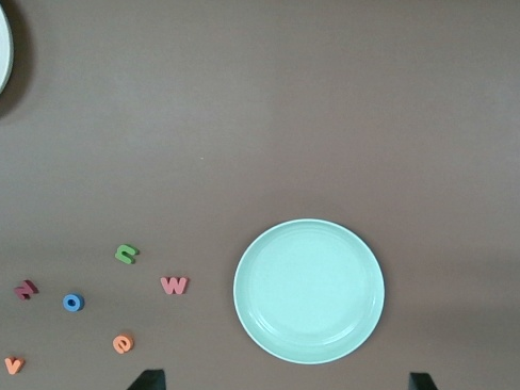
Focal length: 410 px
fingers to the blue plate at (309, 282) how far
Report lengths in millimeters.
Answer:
393 mm.
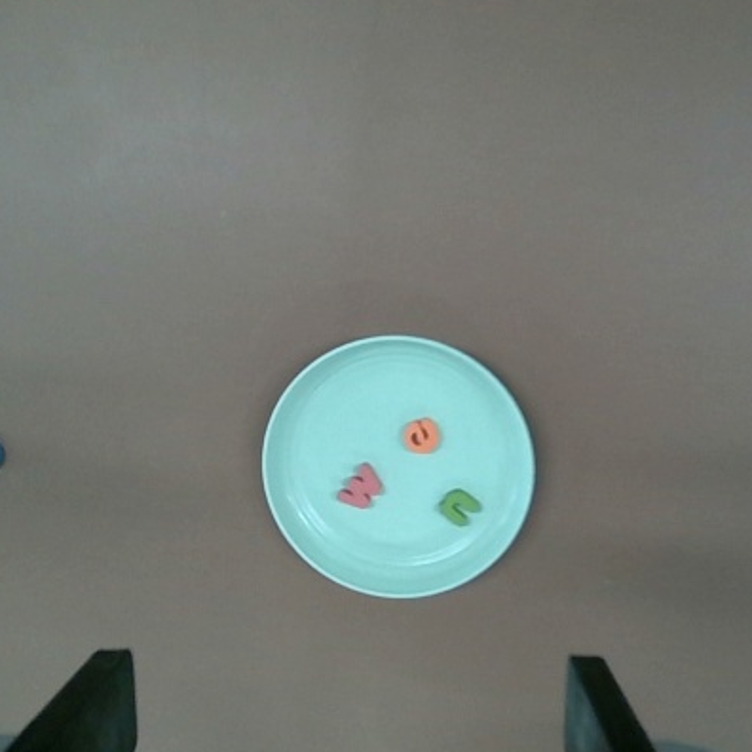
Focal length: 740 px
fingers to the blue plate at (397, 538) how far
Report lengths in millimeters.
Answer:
402 mm.
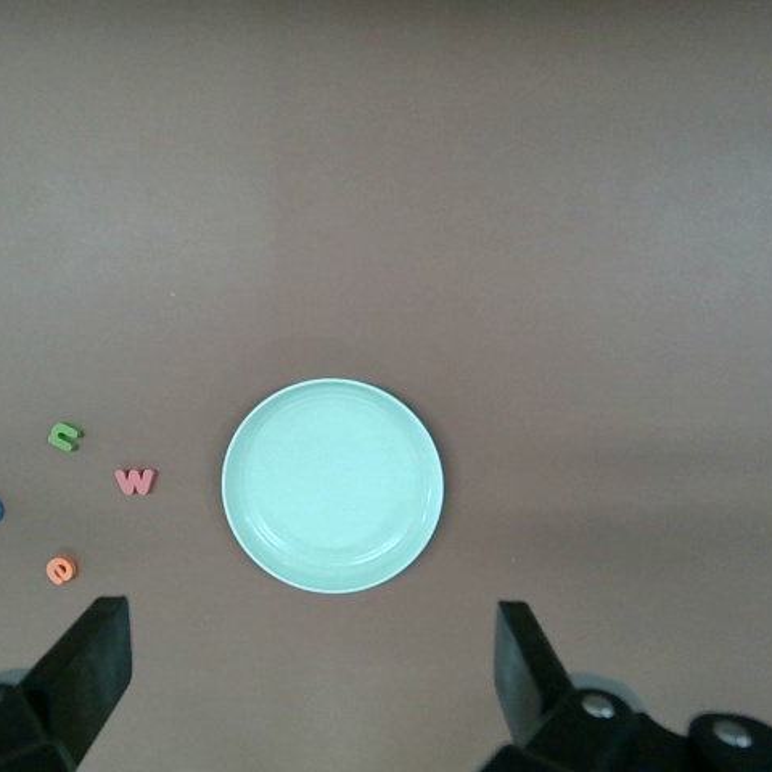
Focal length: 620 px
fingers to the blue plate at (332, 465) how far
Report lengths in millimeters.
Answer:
408 mm.
